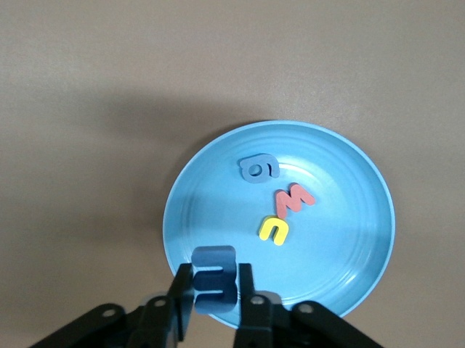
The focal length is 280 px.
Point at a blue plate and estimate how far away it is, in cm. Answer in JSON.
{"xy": [331, 259], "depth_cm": 26.1}
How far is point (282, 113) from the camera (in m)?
0.242
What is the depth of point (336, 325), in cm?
9.9
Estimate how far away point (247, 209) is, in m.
0.256
